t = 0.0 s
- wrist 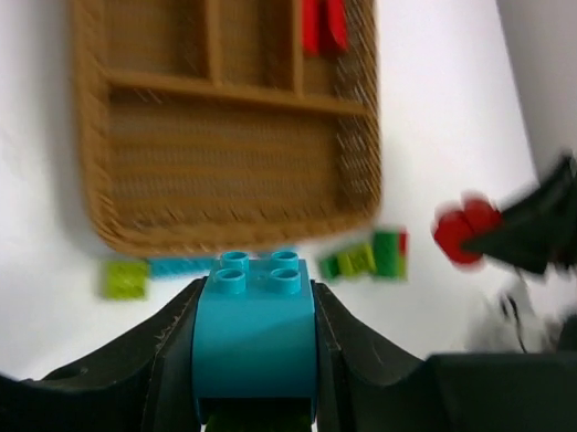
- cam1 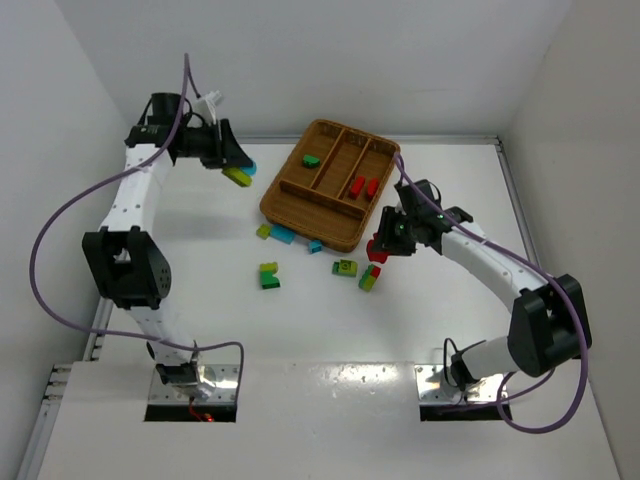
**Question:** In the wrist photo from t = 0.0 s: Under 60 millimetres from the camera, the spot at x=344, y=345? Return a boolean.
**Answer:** False

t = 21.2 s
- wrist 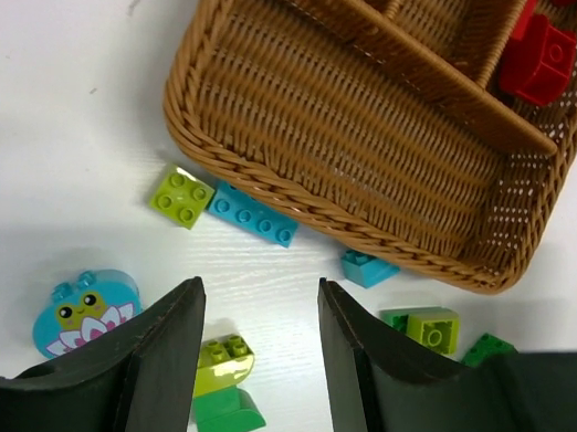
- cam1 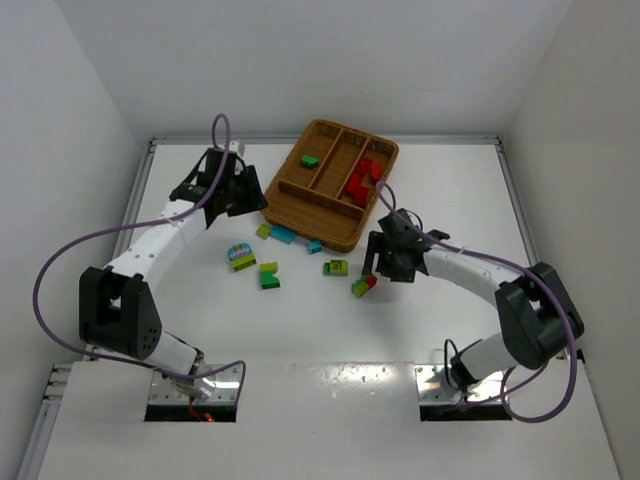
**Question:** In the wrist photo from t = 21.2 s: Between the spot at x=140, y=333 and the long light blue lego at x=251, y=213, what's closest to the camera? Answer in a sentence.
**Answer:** Weighing the spot at x=140, y=333 against the long light blue lego at x=251, y=213 for camera distance, the nearer is the spot at x=140, y=333.

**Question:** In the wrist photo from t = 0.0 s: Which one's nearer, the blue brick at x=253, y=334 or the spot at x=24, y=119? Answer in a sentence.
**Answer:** From the camera's viewpoint, the closer of the blue brick at x=253, y=334 and the spot at x=24, y=119 is the blue brick at x=253, y=334.

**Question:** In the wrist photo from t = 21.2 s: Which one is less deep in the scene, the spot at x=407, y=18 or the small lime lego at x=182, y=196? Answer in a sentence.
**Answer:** Comparing how far the spot at x=407, y=18 and the small lime lego at x=182, y=196 are from the camera, the nearer is the small lime lego at x=182, y=196.

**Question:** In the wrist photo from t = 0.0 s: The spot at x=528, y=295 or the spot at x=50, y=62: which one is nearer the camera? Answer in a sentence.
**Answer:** Looking at the spot at x=528, y=295 and the spot at x=50, y=62, what sits nearer the lens is the spot at x=50, y=62.

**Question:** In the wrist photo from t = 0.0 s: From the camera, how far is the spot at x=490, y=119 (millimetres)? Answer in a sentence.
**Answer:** The distance from the camera to the spot at x=490, y=119 is 708 millimetres.

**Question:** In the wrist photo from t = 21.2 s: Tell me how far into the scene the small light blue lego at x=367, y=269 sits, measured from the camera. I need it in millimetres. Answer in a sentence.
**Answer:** The distance between the lens and the small light blue lego at x=367, y=269 is 317 millimetres.

